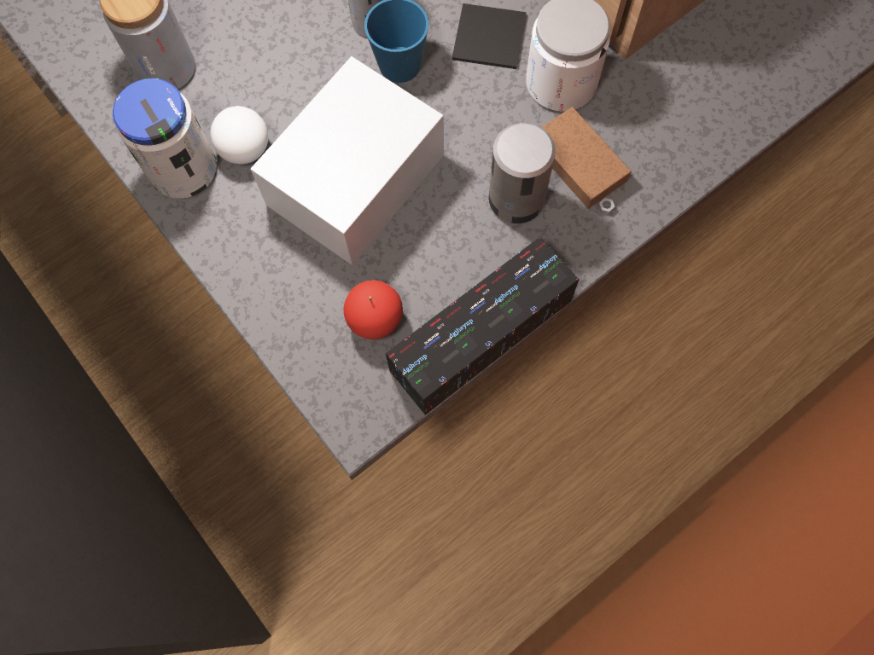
- distance from the cup @ 397,33 to the tile @ 489,36? Give it in mm.
- 117 mm
- Can you measure the can @ 521,172 to the surface at 793,118? Give it in mm.
- 389 mm
- i need the depth for the can @ 521,172
Give it in mm.
- 938 mm
- Quick one: depth of the tile @ 489,36? Give it in mm.
- 1127 mm
- Which one is deeper in the image, the surface at 204,596 or the cup @ 397,33?
- the surface at 204,596
- Need to know if the jar @ 567,53 is further from the camera than the surface at 63,140. Answer yes or no.
- no
